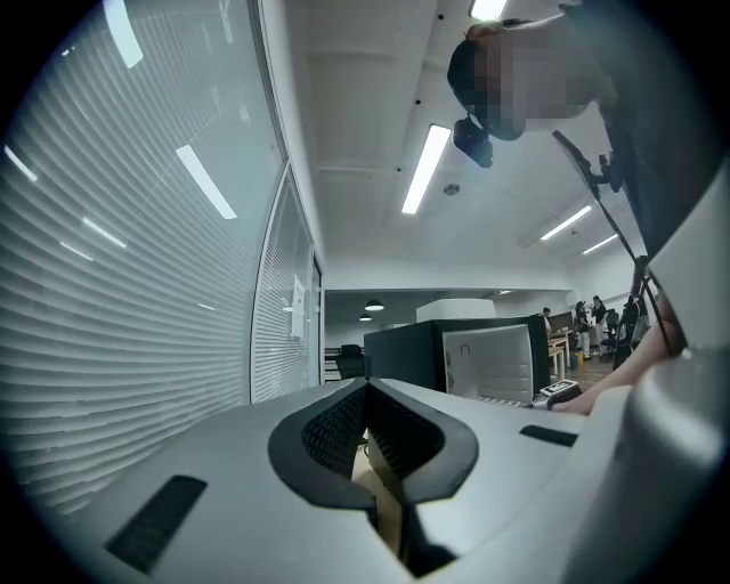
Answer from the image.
camera range gap point (293,384) over point (517,375) ... 2.4 feet
point (367,288) camera distance ... 9.7 feet
point (300,367) distance from lens ... 4.4 feet
